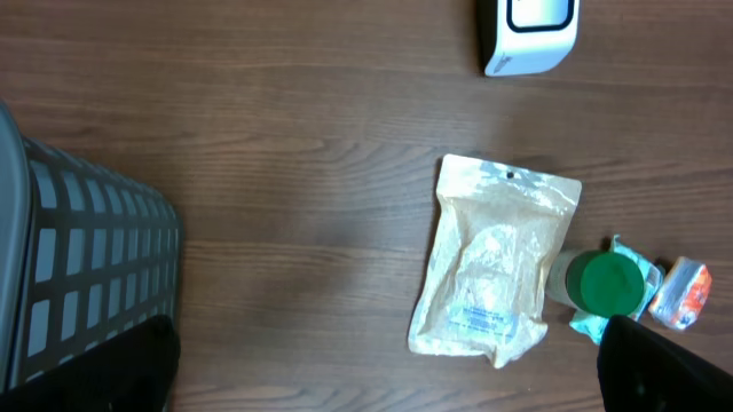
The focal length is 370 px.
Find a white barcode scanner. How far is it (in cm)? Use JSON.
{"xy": [528, 28], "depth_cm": 38.5}
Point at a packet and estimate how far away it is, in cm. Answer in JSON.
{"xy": [507, 204], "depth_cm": 41.9}
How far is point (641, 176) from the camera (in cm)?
45.6
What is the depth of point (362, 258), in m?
0.429
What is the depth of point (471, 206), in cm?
42.2
